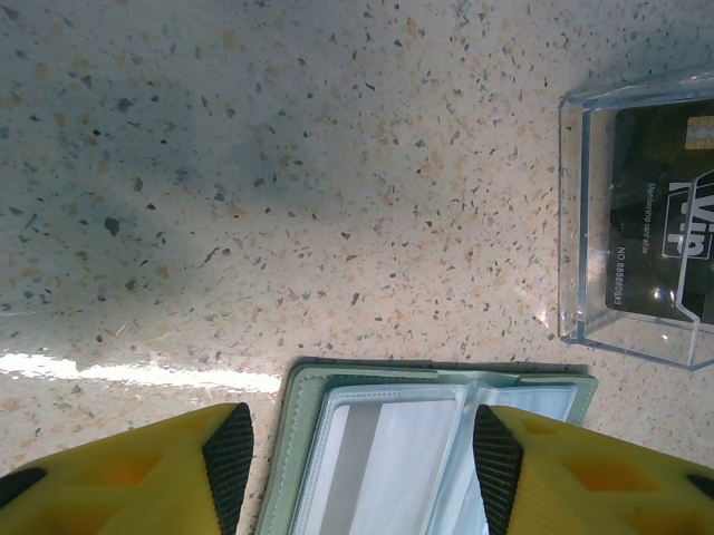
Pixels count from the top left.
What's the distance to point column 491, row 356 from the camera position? 0.181 meters.
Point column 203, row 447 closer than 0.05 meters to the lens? No.
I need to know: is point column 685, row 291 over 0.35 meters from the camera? No.
